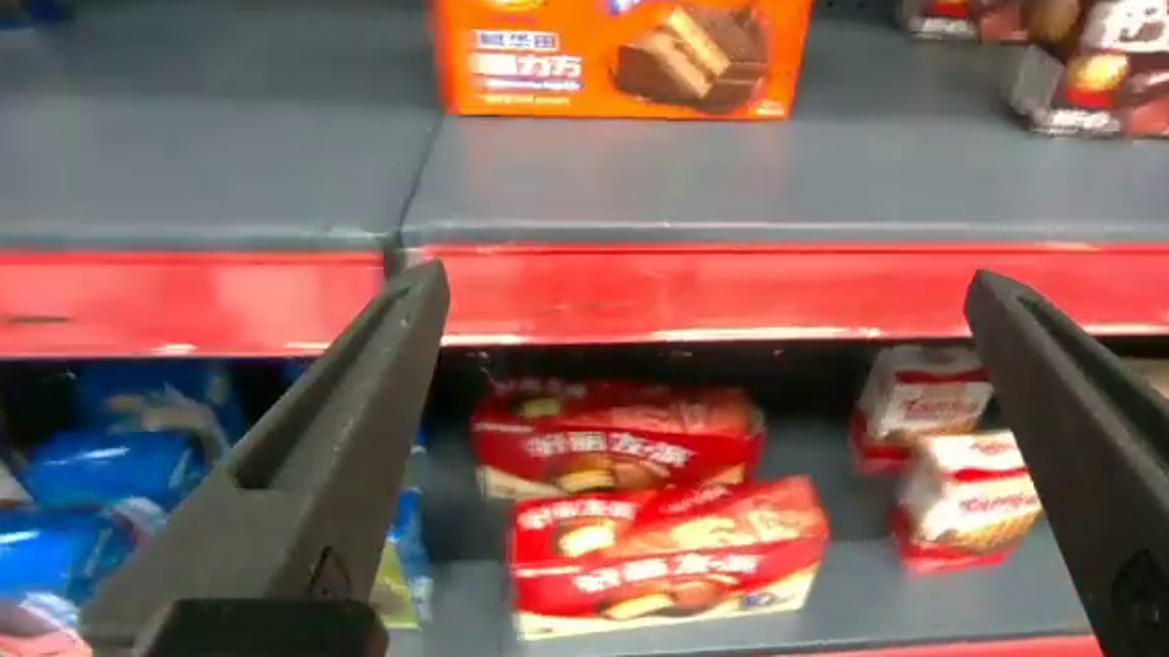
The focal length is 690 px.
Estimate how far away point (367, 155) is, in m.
0.322
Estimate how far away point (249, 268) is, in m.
0.262
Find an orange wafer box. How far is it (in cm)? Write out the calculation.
Position in the image: (624, 19)
Opposite edges: (436, 26), (807, 26)
Span in pixels = 807 - 436 = 371 px
Real span ≈ 18.2 cm
Depth = focal length × real span / span in pixels = 690 × 18.2 / 371 = 33.8 cm
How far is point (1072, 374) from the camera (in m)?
0.097
